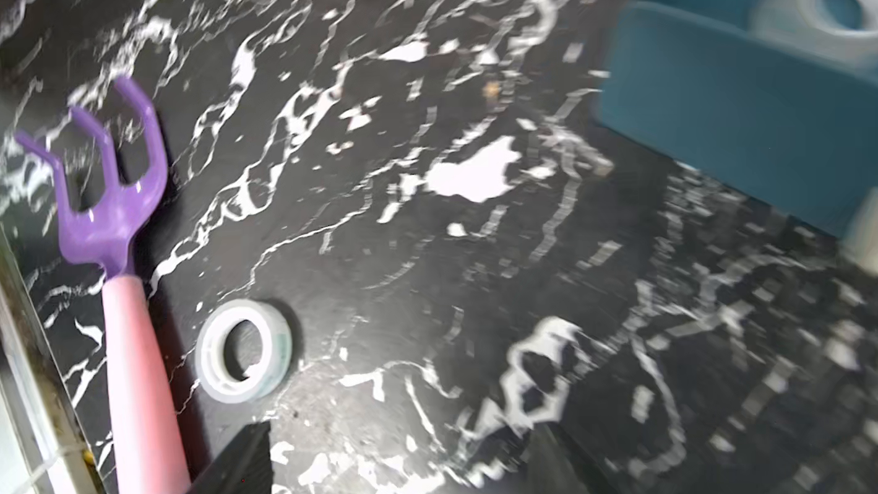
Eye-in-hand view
distance from the purple fork at [95, 233] to the pale handle at [149, 450] is roughly 4 in
In the depth comparison of the pale handle at [149, 450] and the purple fork at [95, 233], the closer one is the pale handle.
In this image, the depth of the grey-white tape roll at [228, 388] is roughly 7 in.
